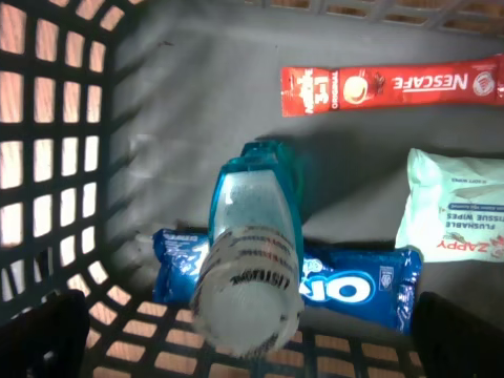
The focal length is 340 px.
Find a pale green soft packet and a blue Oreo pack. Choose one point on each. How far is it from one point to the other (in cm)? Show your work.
Pale green soft packet: pixel (492, 208), depth ≈ 23.2 cm
Blue Oreo pack: pixel (357, 282), depth ≈ 24.5 cm
Gap across the image ≈ 10.5 cm
Depth gap = 24.5 - 23.2 = 1.3 cm
Distance = √(gap across the image² + depth gap²) = √(10.5² + 1.3²) = 10.6 cm
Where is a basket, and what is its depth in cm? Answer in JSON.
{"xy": [87, 106], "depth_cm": 23.6}
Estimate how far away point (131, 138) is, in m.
0.27
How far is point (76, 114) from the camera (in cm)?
22.8
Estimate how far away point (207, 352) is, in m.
0.24
